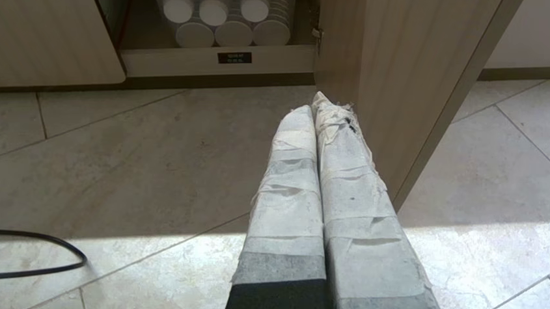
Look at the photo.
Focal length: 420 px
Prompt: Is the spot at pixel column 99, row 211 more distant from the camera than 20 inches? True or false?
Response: True.

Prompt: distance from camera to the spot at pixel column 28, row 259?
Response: 744 millimetres from the camera.

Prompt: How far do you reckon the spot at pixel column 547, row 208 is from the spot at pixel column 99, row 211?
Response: The distance is about 861 millimetres.

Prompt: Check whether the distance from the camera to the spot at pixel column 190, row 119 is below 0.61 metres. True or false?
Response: False.

